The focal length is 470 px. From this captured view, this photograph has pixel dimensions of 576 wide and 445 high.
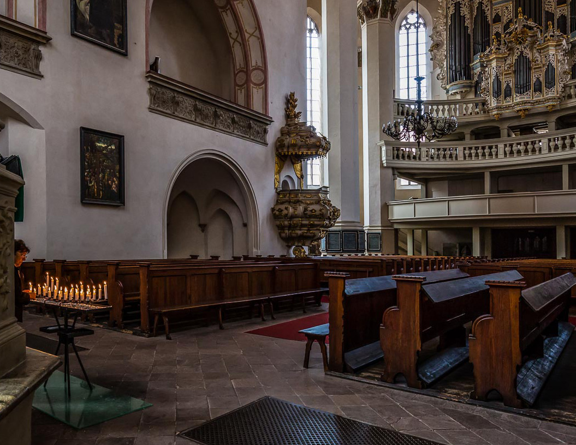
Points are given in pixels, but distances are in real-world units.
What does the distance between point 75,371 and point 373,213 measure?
50.5ft

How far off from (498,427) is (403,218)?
15171 millimetres

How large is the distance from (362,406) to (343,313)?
0.99m

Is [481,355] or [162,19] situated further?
[162,19]

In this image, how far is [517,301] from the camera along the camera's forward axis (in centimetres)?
342

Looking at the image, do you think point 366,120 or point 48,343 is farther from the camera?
point 366,120

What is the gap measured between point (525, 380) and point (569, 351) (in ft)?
5.47

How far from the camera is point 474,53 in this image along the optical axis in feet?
60.5

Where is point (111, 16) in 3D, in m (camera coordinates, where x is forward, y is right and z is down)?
(9.04, -3.43, -4.02)

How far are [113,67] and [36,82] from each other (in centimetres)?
167

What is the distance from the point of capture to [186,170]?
12827 mm

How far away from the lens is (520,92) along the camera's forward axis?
1702 cm

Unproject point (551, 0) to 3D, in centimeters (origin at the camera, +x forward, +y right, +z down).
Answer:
(1693, 944, -799)

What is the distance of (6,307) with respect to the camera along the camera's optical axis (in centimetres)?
226

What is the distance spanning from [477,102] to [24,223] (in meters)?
16.6

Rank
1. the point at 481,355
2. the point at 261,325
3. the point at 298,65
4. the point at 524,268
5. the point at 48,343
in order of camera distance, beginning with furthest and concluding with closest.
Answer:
the point at 298,65
the point at 524,268
the point at 261,325
the point at 48,343
the point at 481,355

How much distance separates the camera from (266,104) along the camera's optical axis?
13.2 meters

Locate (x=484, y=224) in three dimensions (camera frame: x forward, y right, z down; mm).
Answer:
(16669, 6895, 84)

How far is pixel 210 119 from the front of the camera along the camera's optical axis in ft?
37.1

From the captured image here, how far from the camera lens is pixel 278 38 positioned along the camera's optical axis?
45.3 ft

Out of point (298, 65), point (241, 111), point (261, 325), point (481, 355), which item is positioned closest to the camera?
point (481, 355)

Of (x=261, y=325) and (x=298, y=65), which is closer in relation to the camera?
(x=261, y=325)

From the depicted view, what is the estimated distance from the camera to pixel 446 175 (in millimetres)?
19653
